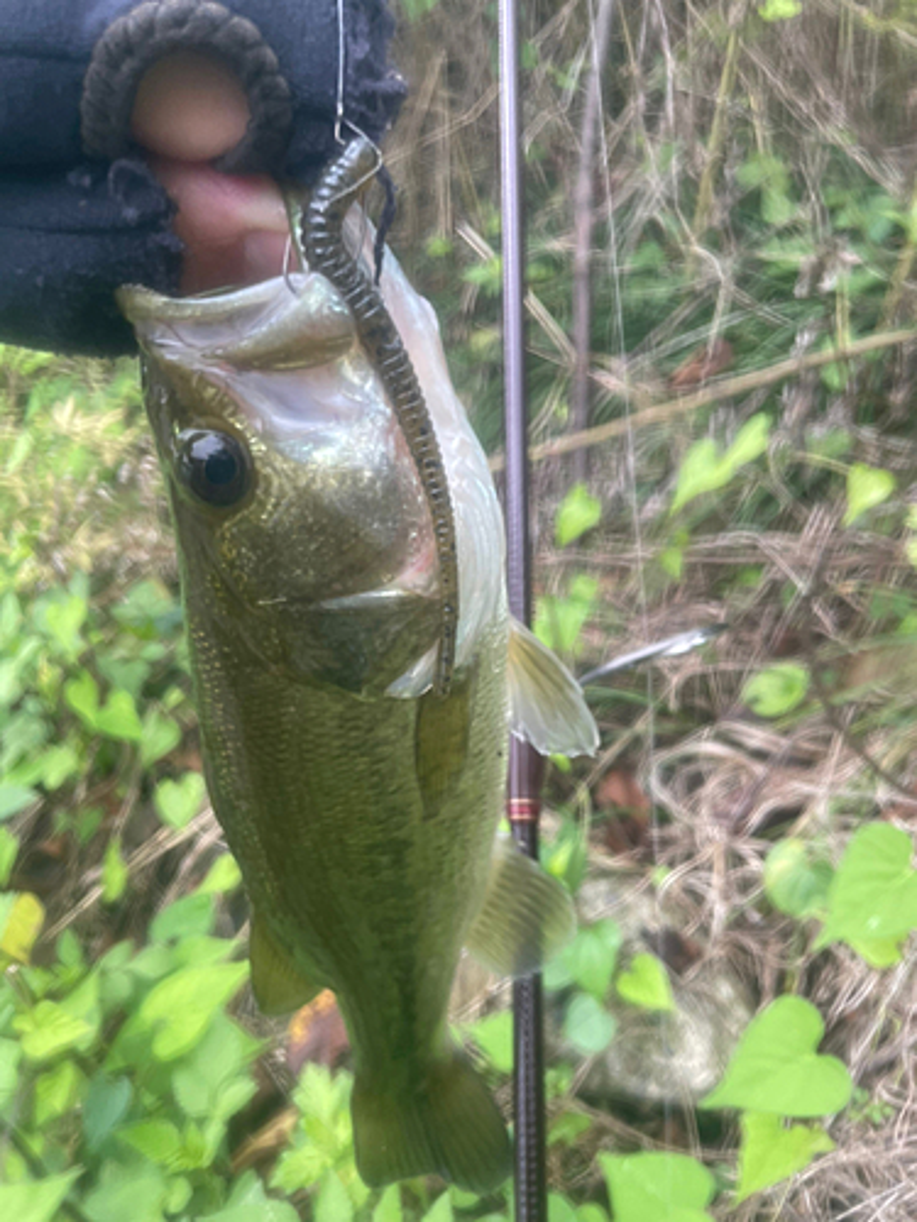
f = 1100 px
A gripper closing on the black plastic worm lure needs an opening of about 7 mm.
